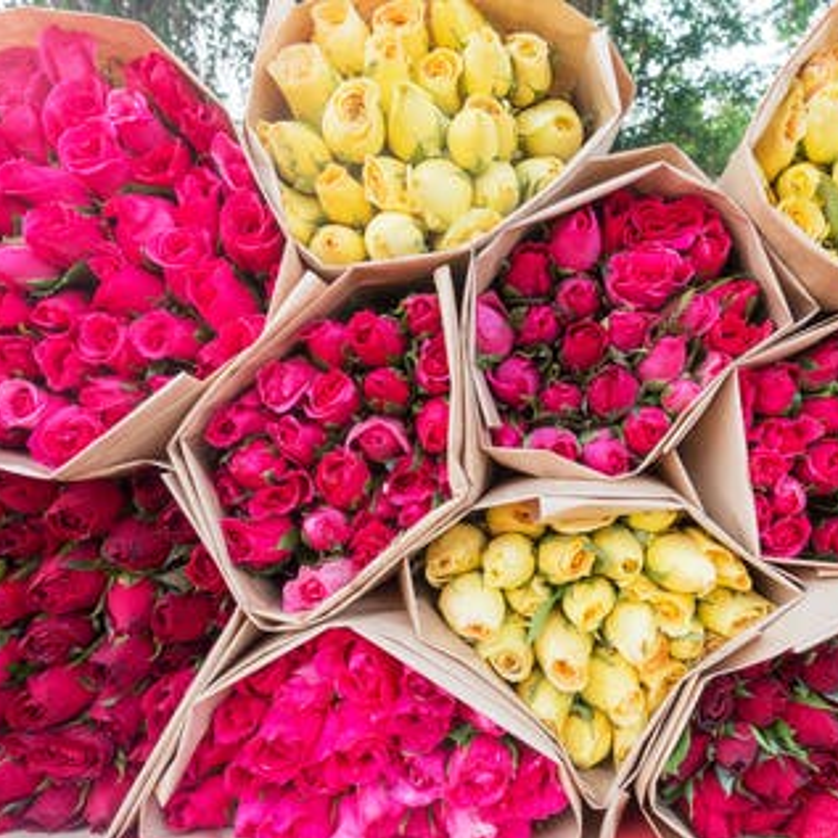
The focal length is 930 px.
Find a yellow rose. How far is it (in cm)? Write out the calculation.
Pixel: (781, 136)
Edges: (765, 178), (799, 91)
Size in pixels = √((799 − 765)² + (178 − 91)²) = 93 px
Physical size ≈ 5.5 cm
Depth = focal length × physical size ÷ size in pixels = 930 × 5.5 ÷ 93 = 55.0 cm
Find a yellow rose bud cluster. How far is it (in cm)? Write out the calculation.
Pixel: (590, 611)
Edges: (426, 580), (754, 622)
Size in pixels = √((754 − 426)² + (622 − 580)²) = 331 px
Physical size ≈ 18.6 cm
Depth = focal length × physical size ÷ size in pixels = 930 × 18.6 ÷ 331 = 52.3 cm
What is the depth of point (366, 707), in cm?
50.5
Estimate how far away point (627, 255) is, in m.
0.530
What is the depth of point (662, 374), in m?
0.530
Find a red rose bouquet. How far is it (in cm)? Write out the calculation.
Pixel: (360, 762)
Edges: (186, 741), (572, 794)
Size in pixels = √((572 − 186)² + (794 − 741)²) = 390 px
Physical size ≈ 21.8 cm
Depth = focal length × physical size ÷ size in pixels = 930 × 21.8 ÷ 390 = 52.0 cm
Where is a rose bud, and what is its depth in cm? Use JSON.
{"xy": [831, 122], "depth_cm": 53.1}
